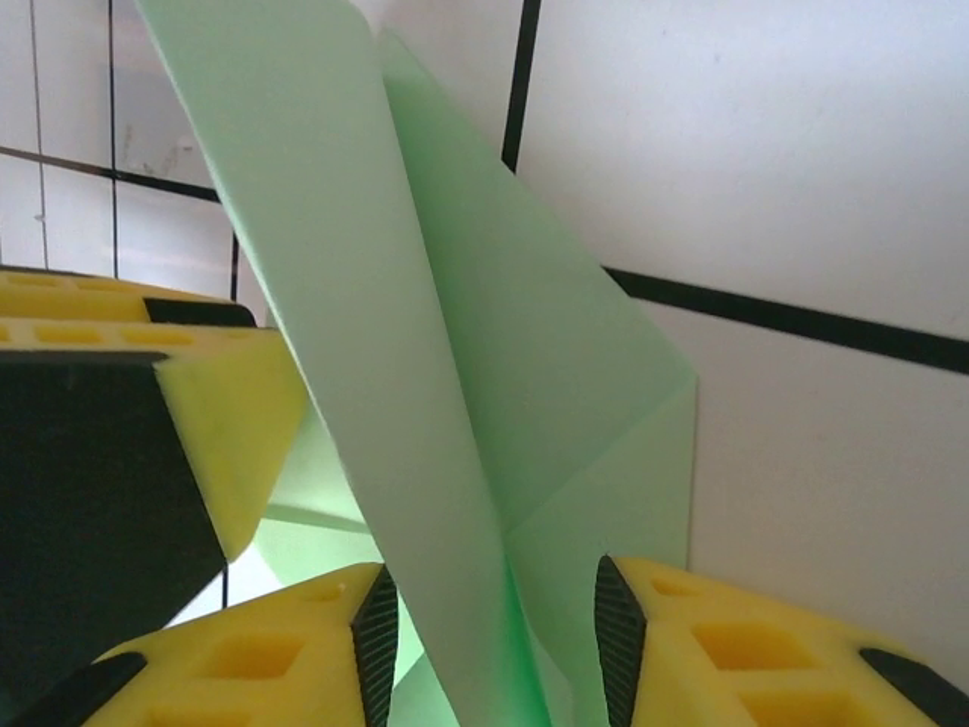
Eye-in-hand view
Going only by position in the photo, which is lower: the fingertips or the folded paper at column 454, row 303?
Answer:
In the photo, the fingertips appear lower than the folded paper at column 454, row 303.
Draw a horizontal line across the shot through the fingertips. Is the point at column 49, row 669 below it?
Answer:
Yes.
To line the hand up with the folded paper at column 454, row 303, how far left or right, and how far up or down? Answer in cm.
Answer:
The in-plane displacement between the gripper axis and the folded paper at column 454, row 303 amounts to 0.8 cm left and 3.0 cm up.
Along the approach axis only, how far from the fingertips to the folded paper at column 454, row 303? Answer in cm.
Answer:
The approach-axis offset between the TCP and the folded paper at column 454, row 303 is 4.7 cm.
